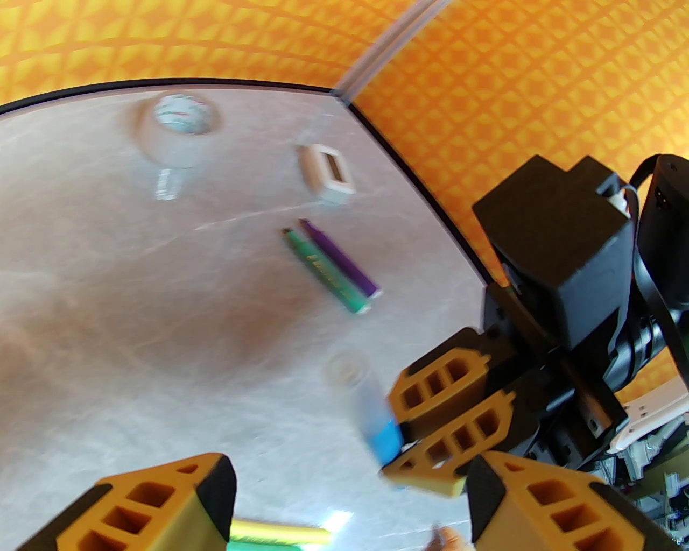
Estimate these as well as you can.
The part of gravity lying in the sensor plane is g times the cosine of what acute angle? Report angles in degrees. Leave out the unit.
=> 39
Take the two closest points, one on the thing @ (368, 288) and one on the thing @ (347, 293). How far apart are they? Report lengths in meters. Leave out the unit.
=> 0.013
